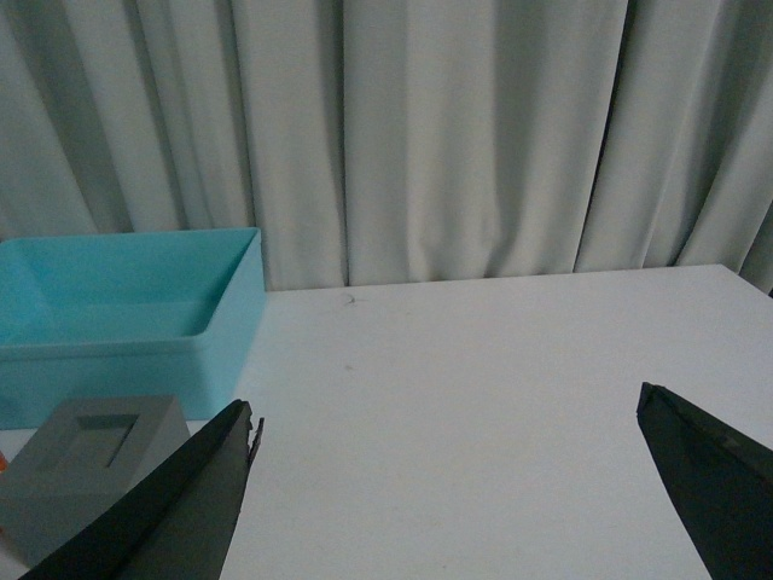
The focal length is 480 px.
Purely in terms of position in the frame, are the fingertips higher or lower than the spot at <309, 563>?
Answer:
higher
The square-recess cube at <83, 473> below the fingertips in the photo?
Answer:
yes
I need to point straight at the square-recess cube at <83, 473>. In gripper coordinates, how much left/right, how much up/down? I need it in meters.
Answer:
0.209 meters to the left, 0.190 meters down
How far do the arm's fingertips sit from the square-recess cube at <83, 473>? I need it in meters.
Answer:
around 0.314 meters
